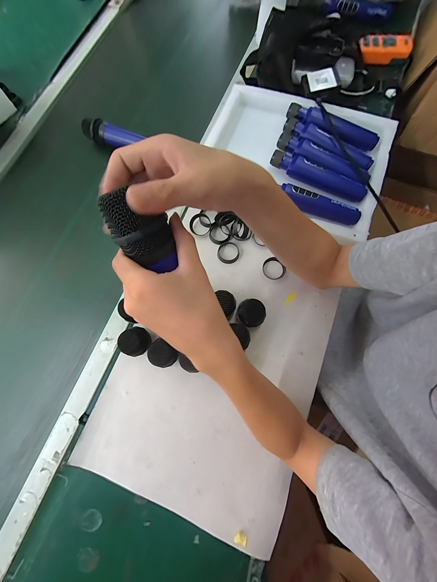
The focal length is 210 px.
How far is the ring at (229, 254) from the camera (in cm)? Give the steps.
Opposite edges: (229, 240), (229, 264)
Real size ≈ 4.7 cm
Size in the image = 264 - 240 = 24 px
Distance = focal length × real size / size in the image = 210 × 4.7 / 24 = 41.1 cm
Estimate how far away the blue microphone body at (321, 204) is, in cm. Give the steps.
Opposite edges: (281, 188), (360, 217)
Real size ≈ 15.6 cm
Size in the image = √((360 - 281)² + (217 - 188)²) = 84 px
Distance = focal length × real size / size in the image = 210 × 15.6 / 84 = 39.0 cm
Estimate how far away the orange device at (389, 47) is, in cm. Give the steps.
Opposite edges: (359, 47), (413, 47)
Real size ≈ 12.8 cm
Size in the image = 413 - 359 = 54 px
Distance = focal length × real size / size in the image = 210 × 12.8 / 54 = 49.8 cm
